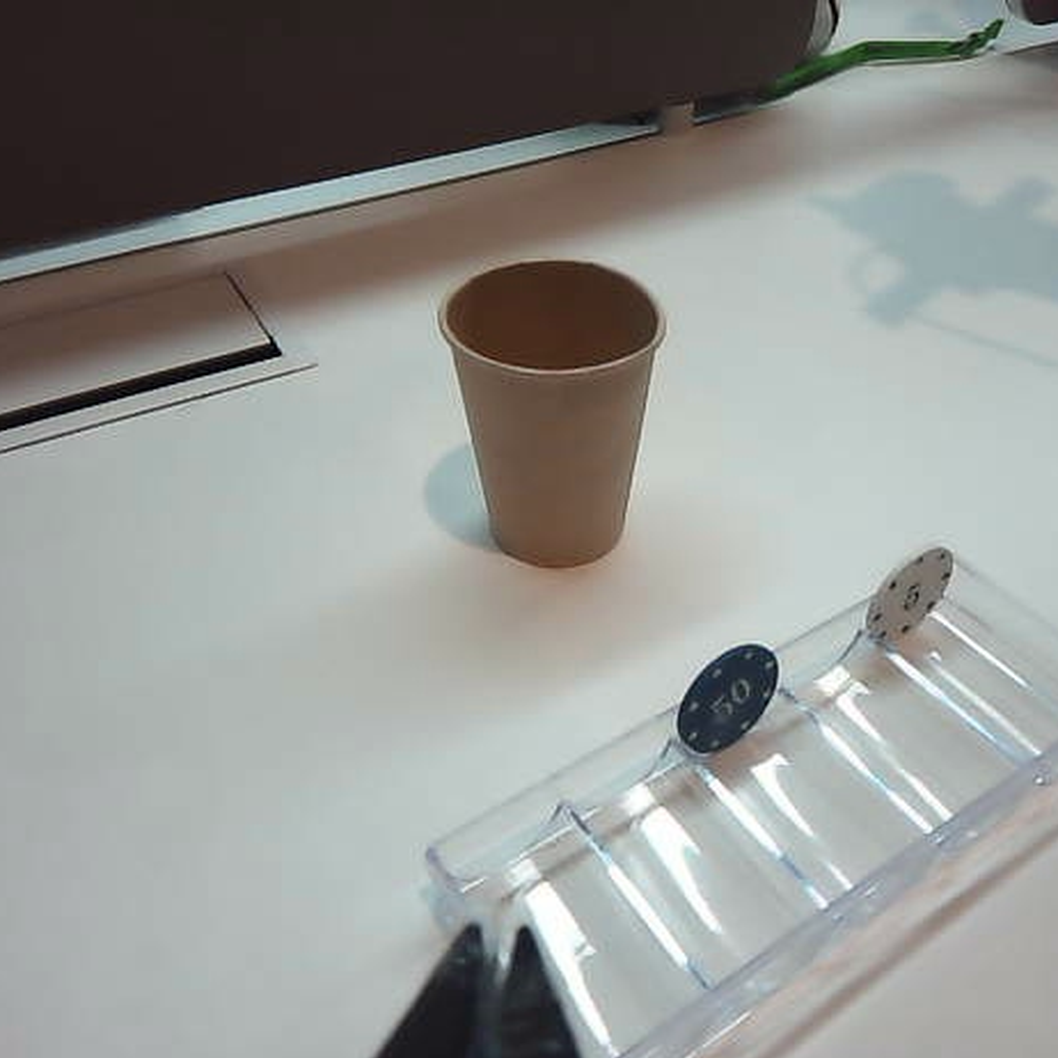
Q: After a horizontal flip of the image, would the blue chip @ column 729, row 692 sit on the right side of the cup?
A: no
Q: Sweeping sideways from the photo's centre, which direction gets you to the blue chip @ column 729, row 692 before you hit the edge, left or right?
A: right
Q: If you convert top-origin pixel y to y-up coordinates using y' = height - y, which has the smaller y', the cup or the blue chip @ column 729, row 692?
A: the blue chip
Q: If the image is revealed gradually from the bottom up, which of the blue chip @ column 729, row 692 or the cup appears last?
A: the cup
